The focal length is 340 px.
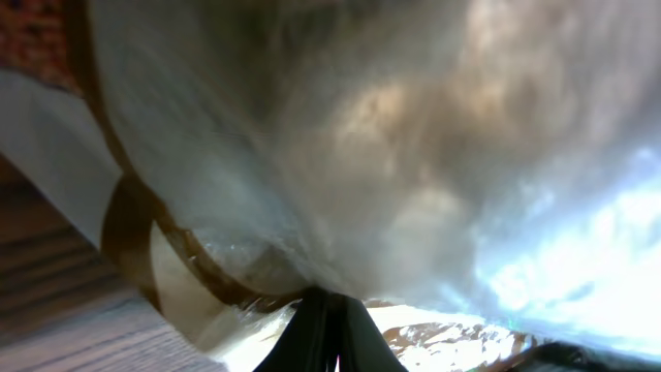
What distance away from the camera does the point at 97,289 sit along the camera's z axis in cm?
6.6

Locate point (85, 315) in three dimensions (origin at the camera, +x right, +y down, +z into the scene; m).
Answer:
(-0.050, 0.026, 0.067)

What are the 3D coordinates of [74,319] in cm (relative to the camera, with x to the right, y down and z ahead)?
(-5.1, 2.6, 6.6)

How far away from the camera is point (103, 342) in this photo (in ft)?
0.239

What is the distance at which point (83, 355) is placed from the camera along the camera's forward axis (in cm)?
7.2

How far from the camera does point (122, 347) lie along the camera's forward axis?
0.251ft

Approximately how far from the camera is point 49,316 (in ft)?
0.203

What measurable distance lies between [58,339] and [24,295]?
0.015 meters

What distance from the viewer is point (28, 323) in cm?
6.0

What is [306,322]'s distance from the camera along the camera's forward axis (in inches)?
2.82

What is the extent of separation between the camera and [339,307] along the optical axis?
83 millimetres

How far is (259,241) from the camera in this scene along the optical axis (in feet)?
0.279

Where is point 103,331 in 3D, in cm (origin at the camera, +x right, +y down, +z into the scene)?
(-4.9, 3.1, 7.2)
